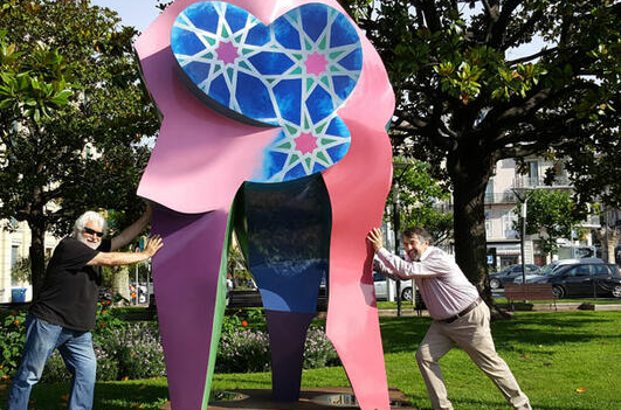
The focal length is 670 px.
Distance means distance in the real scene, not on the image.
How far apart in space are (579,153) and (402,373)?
31.1 ft

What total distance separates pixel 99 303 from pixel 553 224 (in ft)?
140

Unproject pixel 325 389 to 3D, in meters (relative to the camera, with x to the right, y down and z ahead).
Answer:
(0.17, 2.09, 7.62)

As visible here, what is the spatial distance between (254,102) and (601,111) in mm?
7387

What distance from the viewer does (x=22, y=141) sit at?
56.5 feet

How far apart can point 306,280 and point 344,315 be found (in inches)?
30.1

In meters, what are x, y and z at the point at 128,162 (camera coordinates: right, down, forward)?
(-5.04, -1.16, 18.30)

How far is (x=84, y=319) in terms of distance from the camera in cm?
563

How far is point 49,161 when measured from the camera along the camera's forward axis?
57.0ft

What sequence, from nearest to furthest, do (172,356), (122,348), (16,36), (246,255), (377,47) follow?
(172,356) < (246,255) < (122,348) < (377,47) < (16,36)

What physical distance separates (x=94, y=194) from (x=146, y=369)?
30.0ft

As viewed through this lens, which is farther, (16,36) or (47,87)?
(16,36)

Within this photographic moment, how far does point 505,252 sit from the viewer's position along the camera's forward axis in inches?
2294

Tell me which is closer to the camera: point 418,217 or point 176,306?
point 176,306

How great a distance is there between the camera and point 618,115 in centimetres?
1276

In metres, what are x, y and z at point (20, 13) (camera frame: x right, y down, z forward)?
(-6.83, -4.51, 15.50)

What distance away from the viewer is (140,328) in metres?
11.0

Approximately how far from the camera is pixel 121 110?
17745 millimetres

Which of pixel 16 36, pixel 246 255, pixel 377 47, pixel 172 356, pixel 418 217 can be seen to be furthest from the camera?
pixel 418 217

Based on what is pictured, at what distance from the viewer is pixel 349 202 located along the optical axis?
6.18 meters

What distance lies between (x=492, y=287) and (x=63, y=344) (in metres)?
28.6

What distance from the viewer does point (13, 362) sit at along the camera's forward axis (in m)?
9.47

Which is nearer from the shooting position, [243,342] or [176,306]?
[176,306]
